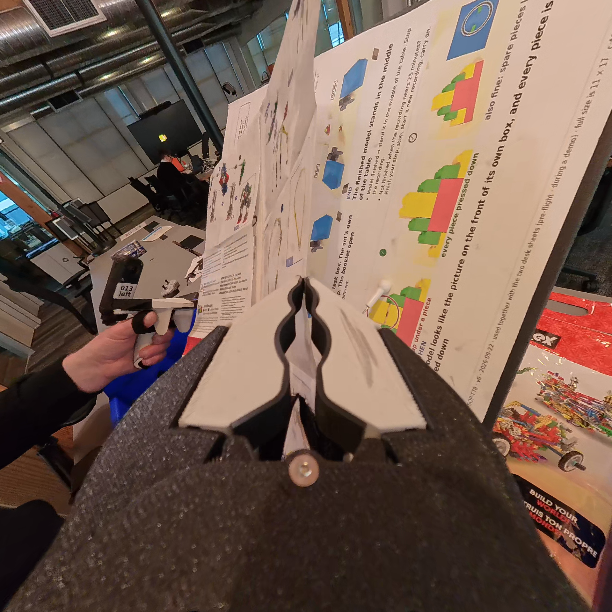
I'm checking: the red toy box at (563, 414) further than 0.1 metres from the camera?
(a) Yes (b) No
(a)
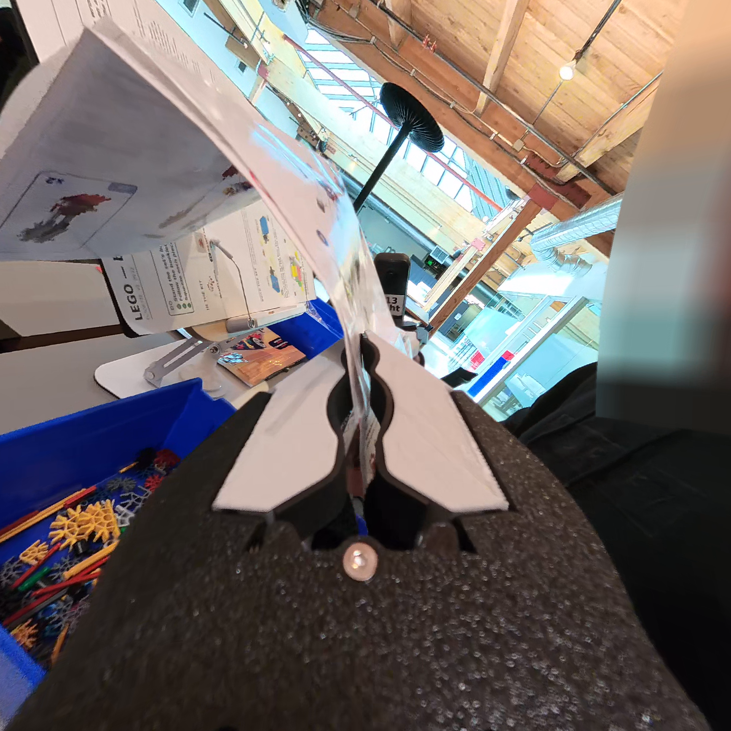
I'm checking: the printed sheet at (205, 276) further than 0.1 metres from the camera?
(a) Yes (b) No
(a)
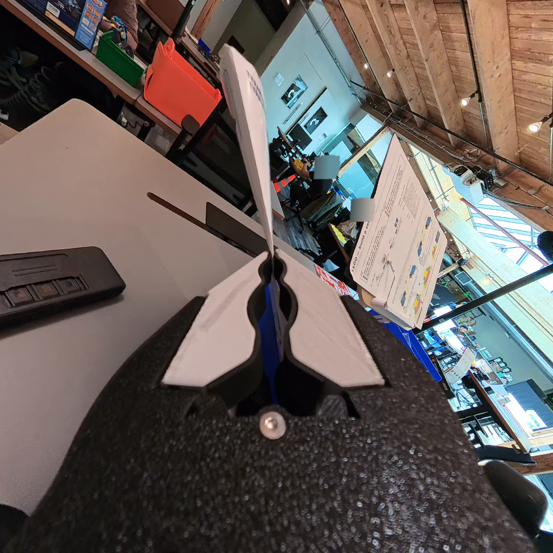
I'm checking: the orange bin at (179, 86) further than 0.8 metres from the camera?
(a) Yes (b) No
(a)
